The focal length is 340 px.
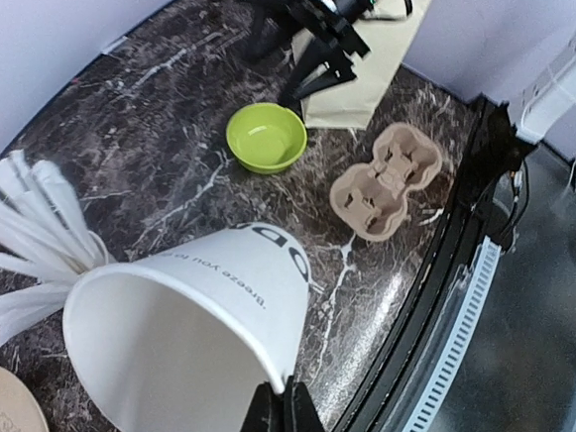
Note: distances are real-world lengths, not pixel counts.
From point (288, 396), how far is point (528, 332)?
56.8 centimetres

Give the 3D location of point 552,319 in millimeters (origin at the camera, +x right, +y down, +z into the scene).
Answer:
(476, 184, 463)

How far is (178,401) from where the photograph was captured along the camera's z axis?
126 millimetres

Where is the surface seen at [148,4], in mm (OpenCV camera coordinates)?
(-310, -478, 619)

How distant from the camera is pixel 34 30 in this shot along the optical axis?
1.359 ft

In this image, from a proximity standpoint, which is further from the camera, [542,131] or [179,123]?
[179,123]

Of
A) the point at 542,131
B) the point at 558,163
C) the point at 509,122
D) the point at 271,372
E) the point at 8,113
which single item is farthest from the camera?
the point at 558,163

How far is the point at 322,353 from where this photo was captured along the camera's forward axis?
16.44 inches

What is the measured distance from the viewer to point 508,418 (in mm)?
394

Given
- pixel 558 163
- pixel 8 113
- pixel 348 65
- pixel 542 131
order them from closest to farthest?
pixel 348 65 < pixel 542 131 < pixel 8 113 < pixel 558 163

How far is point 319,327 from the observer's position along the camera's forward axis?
0.430 metres

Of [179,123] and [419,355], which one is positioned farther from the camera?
[179,123]

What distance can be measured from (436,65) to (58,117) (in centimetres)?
77.7

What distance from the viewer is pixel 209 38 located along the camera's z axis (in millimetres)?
608

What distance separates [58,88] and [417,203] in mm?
703

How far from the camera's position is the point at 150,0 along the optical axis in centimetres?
61.8

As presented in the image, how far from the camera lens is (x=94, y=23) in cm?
52.7

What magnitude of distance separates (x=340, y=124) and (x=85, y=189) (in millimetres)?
423

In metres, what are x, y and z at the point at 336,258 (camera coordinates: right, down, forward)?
(0.068, 0.058, 0.468)

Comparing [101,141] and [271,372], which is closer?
[271,372]

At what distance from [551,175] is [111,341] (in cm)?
80.9

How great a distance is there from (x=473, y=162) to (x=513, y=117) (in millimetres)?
136

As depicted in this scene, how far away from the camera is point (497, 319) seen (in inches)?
17.90
